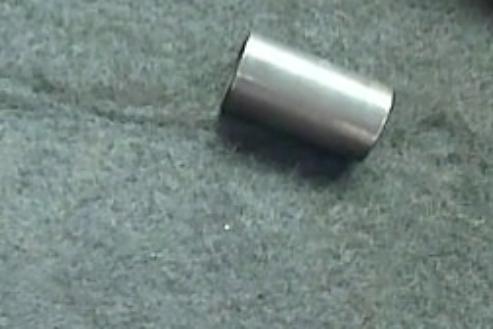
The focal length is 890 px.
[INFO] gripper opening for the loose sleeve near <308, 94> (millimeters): 17
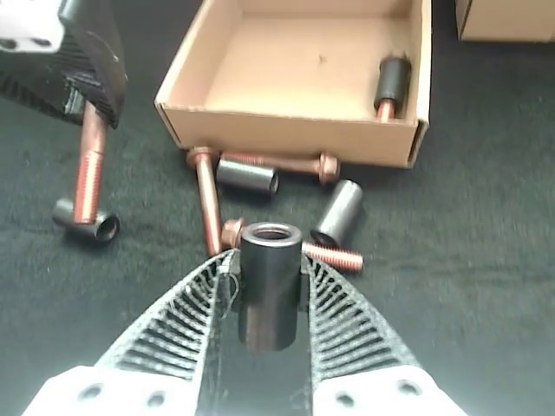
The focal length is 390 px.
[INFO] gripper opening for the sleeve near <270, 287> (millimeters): 17
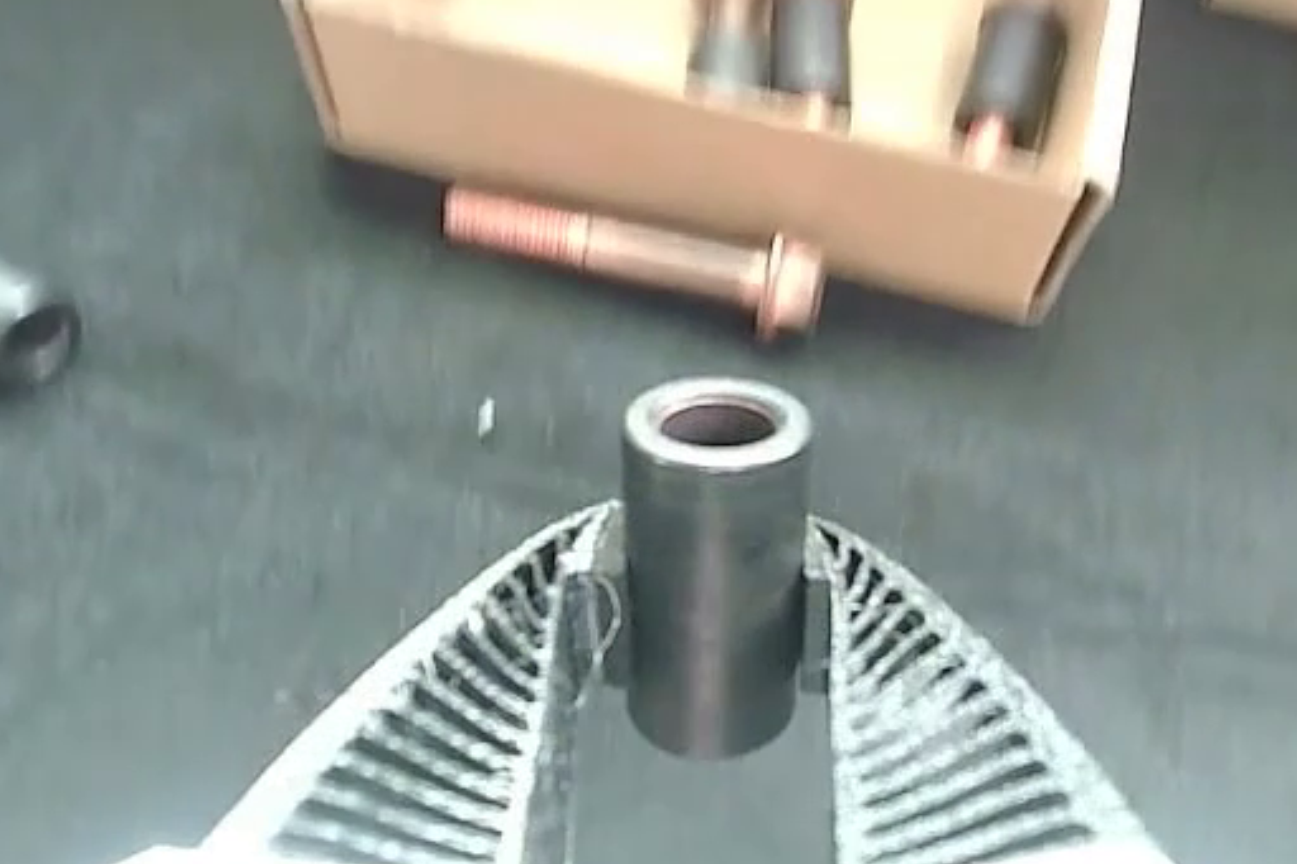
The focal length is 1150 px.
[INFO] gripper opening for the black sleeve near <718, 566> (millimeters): 18
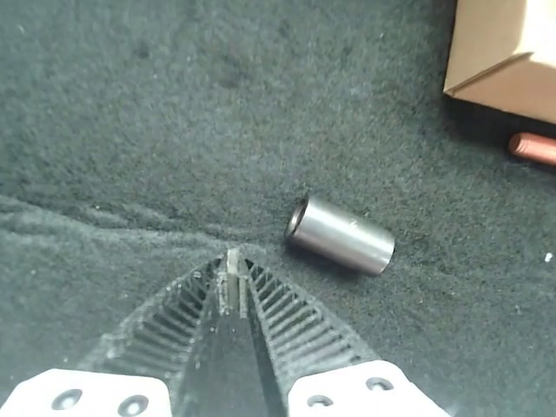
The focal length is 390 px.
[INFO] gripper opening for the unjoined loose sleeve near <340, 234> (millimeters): 17
